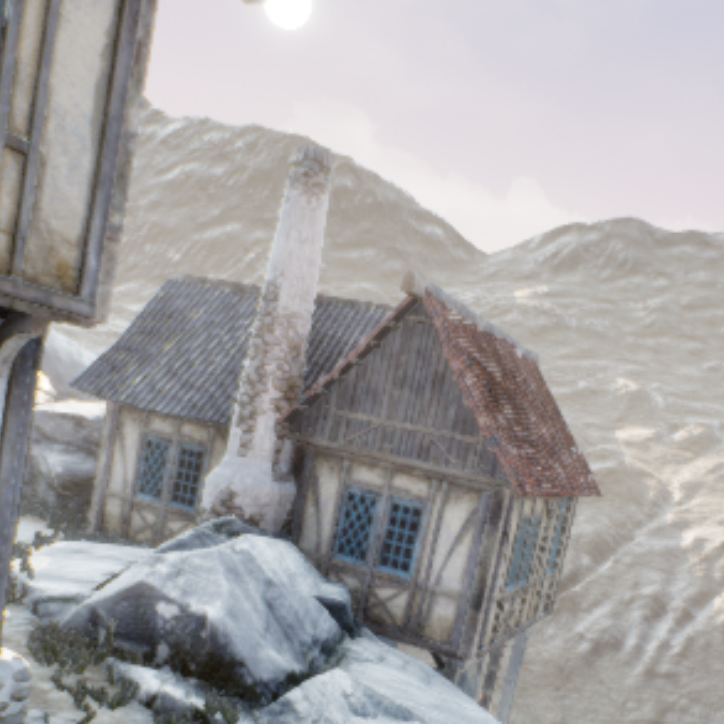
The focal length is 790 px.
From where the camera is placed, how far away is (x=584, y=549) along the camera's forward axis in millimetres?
43474

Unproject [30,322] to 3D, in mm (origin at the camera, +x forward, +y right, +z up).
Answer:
(6472, -2485, 221)

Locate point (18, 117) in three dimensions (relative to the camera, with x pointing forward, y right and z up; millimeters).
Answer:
(6136, -2311, 1578)

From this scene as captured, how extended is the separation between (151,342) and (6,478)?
456 inches

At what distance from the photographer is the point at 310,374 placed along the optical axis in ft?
53.5

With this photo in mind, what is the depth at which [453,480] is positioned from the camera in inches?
518

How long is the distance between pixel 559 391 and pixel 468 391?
62.0 meters

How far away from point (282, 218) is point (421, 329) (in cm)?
326

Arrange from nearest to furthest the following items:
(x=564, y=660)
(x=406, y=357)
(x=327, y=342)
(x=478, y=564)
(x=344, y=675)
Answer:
1. (x=344, y=675)
2. (x=478, y=564)
3. (x=406, y=357)
4. (x=327, y=342)
5. (x=564, y=660)

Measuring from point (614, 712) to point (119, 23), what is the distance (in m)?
32.6

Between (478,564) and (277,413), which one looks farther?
(277,413)

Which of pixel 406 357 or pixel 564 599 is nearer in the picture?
pixel 406 357

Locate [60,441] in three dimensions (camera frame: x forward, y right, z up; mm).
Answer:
(20204, -7316, -2135)

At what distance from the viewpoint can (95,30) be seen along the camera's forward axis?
6.61 meters

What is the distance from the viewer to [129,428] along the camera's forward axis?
17220mm

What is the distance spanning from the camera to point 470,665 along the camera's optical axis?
515 inches

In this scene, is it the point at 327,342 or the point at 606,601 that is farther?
the point at 606,601

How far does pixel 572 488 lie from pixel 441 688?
6452 millimetres

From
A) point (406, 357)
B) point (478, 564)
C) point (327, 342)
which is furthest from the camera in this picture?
point (327, 342)

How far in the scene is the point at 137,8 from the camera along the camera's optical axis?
22.5 feet

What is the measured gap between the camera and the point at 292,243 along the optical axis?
14.7m

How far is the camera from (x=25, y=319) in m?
6.50

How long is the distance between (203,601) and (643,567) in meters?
37.4
